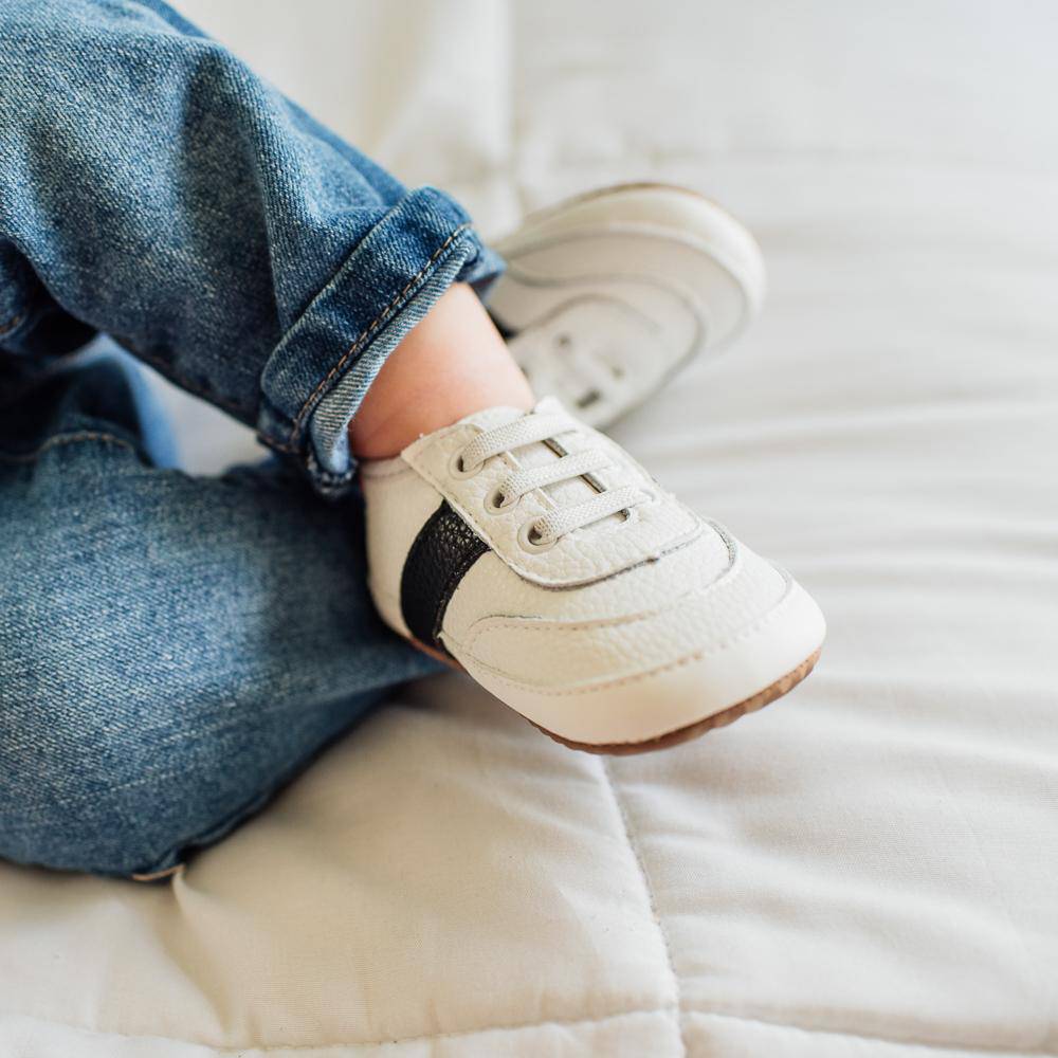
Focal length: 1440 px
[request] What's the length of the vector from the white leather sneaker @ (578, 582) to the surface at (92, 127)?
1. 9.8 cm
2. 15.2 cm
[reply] 2. 15.2 cm
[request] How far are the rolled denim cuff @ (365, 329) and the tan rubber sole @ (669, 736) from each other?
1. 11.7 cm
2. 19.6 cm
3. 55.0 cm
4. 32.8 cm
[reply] 1. 11.7 cm
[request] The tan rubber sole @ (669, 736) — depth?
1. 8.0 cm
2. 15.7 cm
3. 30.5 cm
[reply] 3. 30.5 cm
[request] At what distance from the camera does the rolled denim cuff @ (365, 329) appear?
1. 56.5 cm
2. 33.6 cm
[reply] 2. 33.6 cm
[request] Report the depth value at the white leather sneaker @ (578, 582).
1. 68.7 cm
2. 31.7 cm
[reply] 2. 31.7 cm
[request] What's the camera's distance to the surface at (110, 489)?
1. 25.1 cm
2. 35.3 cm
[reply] 2. 35.3 cm
